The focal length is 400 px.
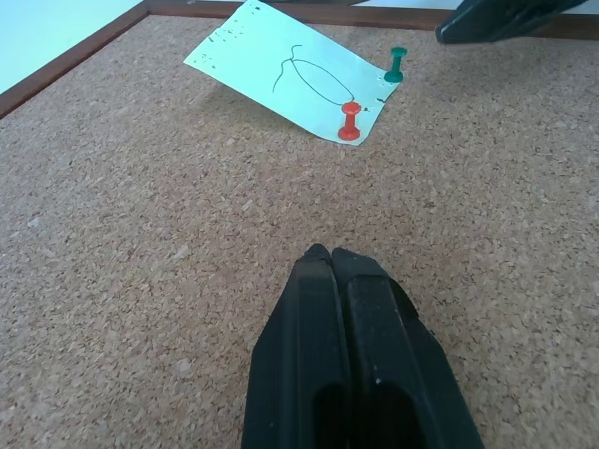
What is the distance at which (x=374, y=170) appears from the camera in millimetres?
131

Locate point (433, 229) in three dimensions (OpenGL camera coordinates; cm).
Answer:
(3.8, -0.1, -11.2)

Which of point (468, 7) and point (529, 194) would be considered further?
point (468, 7)

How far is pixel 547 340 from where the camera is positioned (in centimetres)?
8.8

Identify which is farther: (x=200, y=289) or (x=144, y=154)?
(x=144, y=154)

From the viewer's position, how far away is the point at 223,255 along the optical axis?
0.379 feet

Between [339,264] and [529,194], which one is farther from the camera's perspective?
[529,194]

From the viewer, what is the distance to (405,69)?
16.9 centimetres

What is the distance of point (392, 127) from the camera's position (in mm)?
144

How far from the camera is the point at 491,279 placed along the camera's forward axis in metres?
0.099

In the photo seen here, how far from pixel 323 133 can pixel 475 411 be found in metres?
0.102

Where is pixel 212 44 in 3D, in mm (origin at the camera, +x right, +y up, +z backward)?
(-34, 71, -154)

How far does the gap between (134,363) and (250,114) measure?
0.105 metres

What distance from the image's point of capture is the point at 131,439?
0.086 m

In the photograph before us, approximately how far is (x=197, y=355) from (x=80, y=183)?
0.090 meters

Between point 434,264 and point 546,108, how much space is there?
81 mm

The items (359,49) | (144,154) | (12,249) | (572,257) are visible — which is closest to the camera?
(572,257)

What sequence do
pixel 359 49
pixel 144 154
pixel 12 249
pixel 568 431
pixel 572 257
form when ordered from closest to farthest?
pixel 568 431 < pixel 572 257 < pixel 12 249 < pixel 144 154 < pixel 359 49

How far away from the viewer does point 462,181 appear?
12.2 cm

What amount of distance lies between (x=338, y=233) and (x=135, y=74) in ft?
0.491

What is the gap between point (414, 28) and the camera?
0.192 m

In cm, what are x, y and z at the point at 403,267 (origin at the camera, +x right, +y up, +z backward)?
(2.8, -1.2, -10.5)

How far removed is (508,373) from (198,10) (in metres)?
0.251
